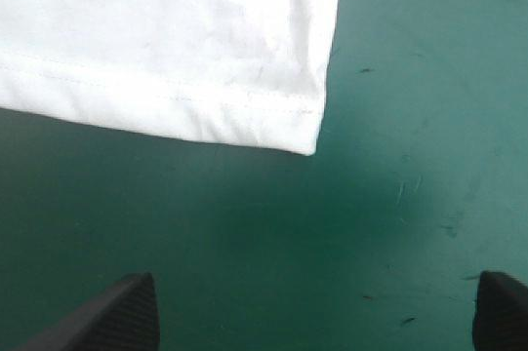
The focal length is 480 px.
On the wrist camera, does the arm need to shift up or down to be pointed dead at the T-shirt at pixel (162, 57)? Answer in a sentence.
To be aimed dead at the T-shirt at pixel (162, 57), I should move in my camera view up.
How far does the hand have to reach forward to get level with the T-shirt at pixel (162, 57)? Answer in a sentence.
The along-axis distance from the fingertips to the T-shirt at pixel (162, 57) works out to 0.080 meters.
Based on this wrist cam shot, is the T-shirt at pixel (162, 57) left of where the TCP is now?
Yep.
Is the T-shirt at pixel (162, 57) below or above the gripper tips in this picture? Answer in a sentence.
In the picture, the T-shirt at pixel (162, 57) is above the gripper tips.
